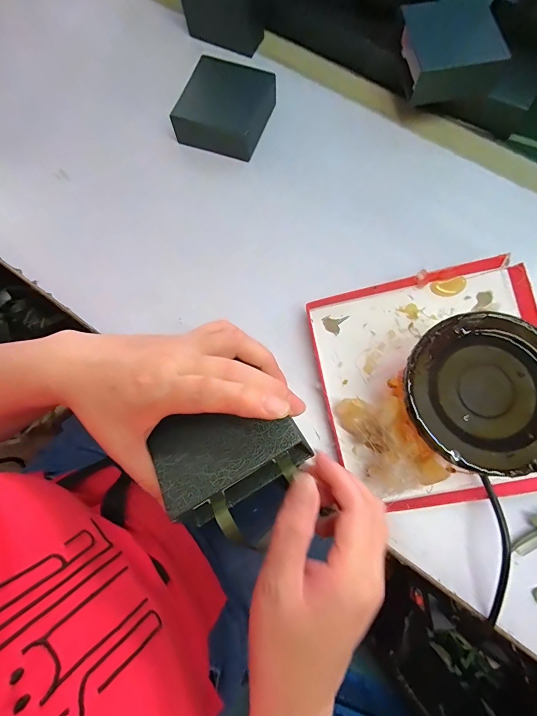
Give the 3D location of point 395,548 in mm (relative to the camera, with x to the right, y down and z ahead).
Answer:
(110, 164, 300)

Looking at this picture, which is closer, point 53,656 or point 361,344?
point 53,656

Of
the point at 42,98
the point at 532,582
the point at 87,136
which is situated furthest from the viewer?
the point at 87,136

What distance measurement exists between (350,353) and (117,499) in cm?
27.9

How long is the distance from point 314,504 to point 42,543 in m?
0.165

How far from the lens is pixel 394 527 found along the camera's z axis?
1.002 ft

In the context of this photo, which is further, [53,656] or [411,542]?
[411,542]

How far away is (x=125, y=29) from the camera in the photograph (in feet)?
1.549

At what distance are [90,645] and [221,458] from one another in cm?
12.1

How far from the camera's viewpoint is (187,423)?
235mm

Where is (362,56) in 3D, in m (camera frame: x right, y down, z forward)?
(0.114, -0.367, 0.423)

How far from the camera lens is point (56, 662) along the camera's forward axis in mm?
176

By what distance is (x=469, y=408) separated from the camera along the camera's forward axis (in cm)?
25.5

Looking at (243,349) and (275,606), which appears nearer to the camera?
(275,606)

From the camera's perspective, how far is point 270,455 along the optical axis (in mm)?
207

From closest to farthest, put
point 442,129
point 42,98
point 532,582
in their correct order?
1. point 532,582
2. point 442,129
3. point 42,98

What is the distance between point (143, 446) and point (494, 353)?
0.258m

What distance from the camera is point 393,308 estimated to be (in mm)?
341

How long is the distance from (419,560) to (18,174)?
2.489 feet

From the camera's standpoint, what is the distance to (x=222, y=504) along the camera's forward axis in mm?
234

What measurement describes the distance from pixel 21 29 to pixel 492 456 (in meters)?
0.728

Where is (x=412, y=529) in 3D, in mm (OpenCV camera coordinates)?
(126, 150, 303)

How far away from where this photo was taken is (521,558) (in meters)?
0.293
